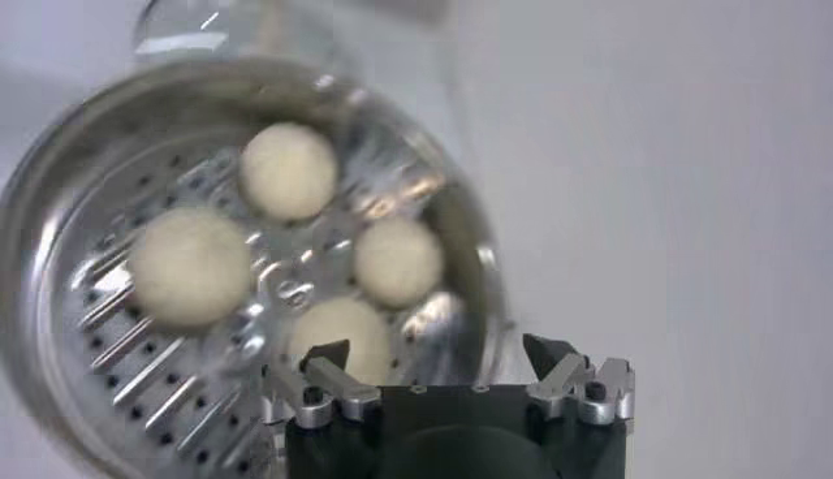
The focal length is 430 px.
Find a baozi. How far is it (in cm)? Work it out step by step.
Location: (289, 169)
Edges: (240, 171), (337, 171)
Apparent size = 337 - 240 = 97 px
Real size ≈ 7.2 cm
Depth = focal length · real size / apparent size = 430 · 7.2 / 97 = 31.9 cm
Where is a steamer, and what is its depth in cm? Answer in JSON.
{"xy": [39, 197], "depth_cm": 22.1}
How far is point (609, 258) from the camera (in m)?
0.471
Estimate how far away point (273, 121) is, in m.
0.352
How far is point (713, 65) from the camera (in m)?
0.398
